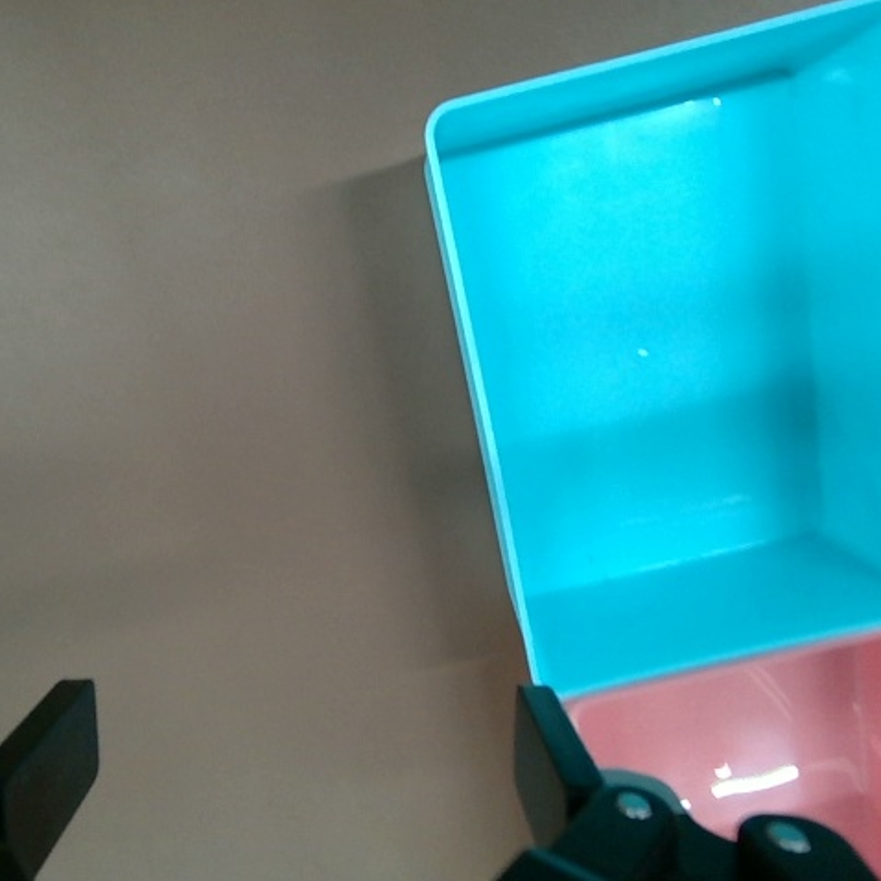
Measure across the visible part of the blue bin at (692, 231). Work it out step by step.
Physical size: about 31.8 cm
Edge pixels: (676, 44), (796, 644)
Size in pixels = sqrt((796 - 676)^2 + (644 - 44)^2) = 612 px
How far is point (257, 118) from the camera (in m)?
0.414
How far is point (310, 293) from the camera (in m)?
0.438
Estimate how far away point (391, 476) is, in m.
0.468
